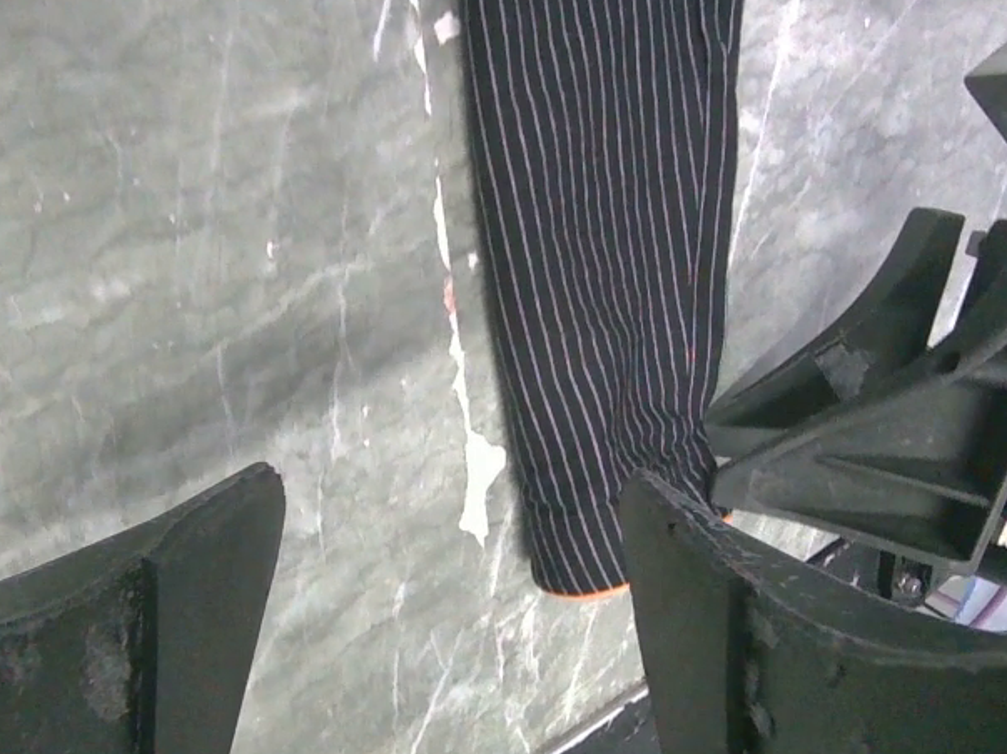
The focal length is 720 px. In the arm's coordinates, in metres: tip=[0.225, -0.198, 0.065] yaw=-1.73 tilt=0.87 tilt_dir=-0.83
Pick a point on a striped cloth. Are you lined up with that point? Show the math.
Striped cloth: pixel (600, 62)
Where the gripper would land, going straight down: (331, 416)
Error right in the picture ≈ 0.085 m
Error up in the picture ≈ 0.097 m
Picture right, in the arm's axes = (cos(yaw), sin(yaw)) = (cos(-1.73), sin(-1.73)) = (-0.159, -0.987)
Picture up, in the arm's axes = (-sin(yaw), cos(yaw)) = (0.987, -0.159)
Move = error right * picture right + error up * picture up = 0.085 * (-0.159, -0.987) + 0.097 * (0.987, -0.159) = (0.082, -0.099) m
Target = tip + move = (0.225, -0.198) + (0.082, -0.099) = (0.307, -0.297) m
Length of the move = sqrt(0.082^2 + (-0.099)^2) = 0.129 m
Lined up (within 0.02 m)? 0.129 >= 0.02, so no
